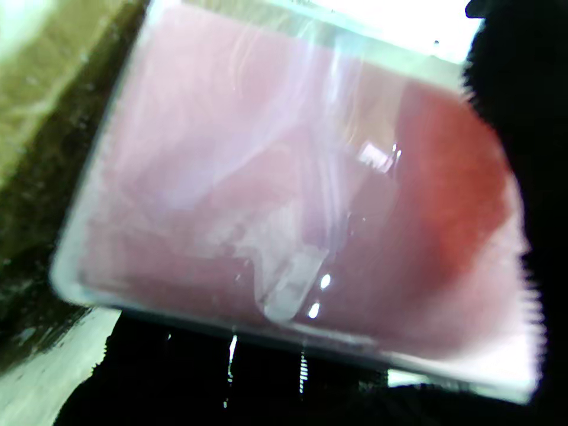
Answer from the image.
the surface at (13, 293) depth (cm)	6.3
the surface at (61, 45)–the surface at (48, 265) distance (cm)	4.8
the surface at (48, 265) vs the surface at (61, 45) closest	surface at (61, 45)
further back: the surface at (38, 54) or the surface at (54, 338)	surface at (54, 338)
the surface at (126, 40) ↔ the surface at (54, 338) distance (cm)	8.5
the surface at (126, 40) z distance from camera (cm)	6.1
lens-to-surface at (45, 180) distance (cm)	5.7
the surface at (45, 180) → the surface at (38, 54) length (cm)	2.3
